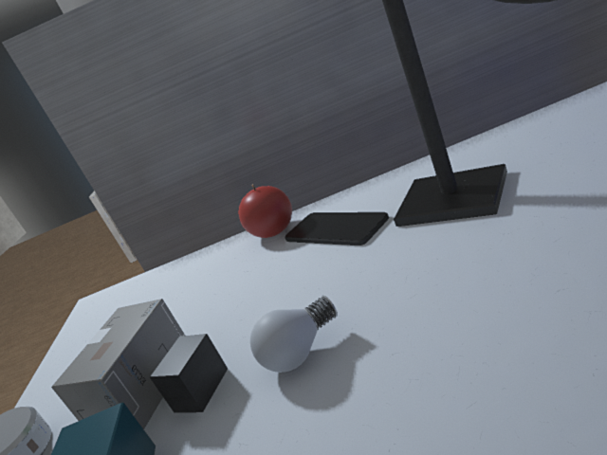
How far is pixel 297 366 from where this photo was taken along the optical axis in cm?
47.2

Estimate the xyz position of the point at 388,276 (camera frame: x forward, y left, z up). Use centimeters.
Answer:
(56.3, -9.4, -5.4)

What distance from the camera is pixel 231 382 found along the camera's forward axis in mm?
507

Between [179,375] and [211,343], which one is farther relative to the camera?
[211,343]

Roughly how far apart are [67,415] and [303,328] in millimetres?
306

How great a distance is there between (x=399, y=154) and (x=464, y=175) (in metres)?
0.48

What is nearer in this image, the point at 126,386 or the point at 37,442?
the point at 126,386

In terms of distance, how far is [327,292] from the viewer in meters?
0.58

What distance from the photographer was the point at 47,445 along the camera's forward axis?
53.6cm

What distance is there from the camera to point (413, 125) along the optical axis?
112.1 cm

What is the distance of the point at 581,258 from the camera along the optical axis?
1.527 ft

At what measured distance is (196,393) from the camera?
18.91 inches

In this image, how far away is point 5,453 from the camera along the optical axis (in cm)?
49.4

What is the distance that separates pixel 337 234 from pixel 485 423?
1.176 ft

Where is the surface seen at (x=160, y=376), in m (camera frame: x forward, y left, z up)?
(0.474, 0.133, -0.139)

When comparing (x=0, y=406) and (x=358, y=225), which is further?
(x=0, y=406)

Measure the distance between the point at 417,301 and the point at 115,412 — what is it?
29.5 cm
